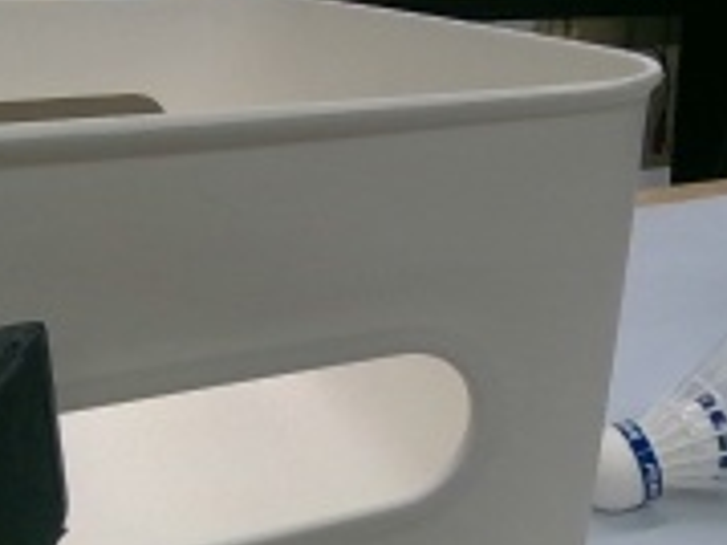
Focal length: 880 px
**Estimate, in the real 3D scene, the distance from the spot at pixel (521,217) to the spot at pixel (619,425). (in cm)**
Just about 16.3 centimeters.

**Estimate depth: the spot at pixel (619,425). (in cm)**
That's 27.5 centimeters.

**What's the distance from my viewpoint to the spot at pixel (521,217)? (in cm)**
13.2 centimeters from the camera.

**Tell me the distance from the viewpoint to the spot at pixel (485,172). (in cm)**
I'd estimate 12.7 centimeters.

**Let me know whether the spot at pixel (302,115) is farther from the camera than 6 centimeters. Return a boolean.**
True

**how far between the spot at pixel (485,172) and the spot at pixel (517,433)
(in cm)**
It's about 4.7 centimeters.

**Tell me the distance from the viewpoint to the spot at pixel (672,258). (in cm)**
Approximately 50.0 centimeters.

